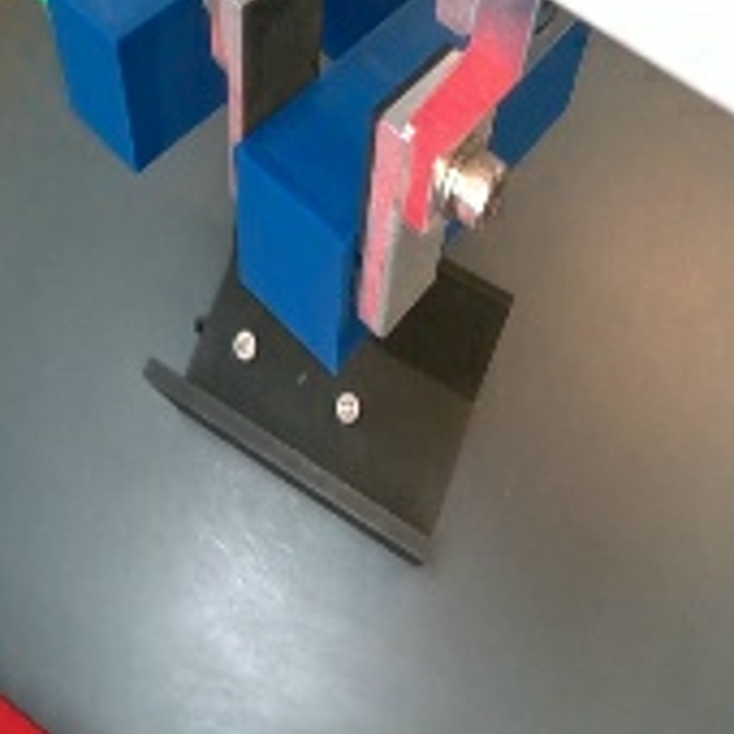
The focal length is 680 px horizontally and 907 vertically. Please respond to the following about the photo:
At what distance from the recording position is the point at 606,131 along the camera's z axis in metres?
0.327

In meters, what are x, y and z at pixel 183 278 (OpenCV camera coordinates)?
(-0.087, -0.032, 0.315)

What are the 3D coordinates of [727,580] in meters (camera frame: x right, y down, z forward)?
(0.144, 0.065, 0.290)

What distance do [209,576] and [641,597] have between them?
17.9 cm

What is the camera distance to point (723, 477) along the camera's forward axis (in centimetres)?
29.8

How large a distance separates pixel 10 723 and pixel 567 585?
0.235 metres

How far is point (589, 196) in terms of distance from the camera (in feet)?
1.054

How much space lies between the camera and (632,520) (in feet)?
0.966

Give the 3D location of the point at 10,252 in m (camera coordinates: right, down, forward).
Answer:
(-0.177, -0.043, 0.318)

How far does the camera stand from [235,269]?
1.011 ft

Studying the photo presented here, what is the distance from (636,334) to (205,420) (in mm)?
188

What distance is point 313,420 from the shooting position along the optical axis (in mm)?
295

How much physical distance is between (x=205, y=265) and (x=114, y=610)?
0.411 feet

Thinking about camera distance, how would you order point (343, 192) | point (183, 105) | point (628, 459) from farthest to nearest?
point (628, 459)
point (183, 105)
point (343, 192)

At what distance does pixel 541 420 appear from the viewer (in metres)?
0.302

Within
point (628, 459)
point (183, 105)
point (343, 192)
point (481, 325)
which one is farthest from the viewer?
point (628, 459)

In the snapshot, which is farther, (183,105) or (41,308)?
(41,308)

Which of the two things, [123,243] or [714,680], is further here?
[123,243]

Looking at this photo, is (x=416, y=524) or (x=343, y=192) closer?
(x=343, y=192)

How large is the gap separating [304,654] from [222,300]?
0.402ft

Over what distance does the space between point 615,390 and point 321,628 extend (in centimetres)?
14.7

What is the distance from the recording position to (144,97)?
0.571ft

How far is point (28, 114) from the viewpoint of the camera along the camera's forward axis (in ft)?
1.088
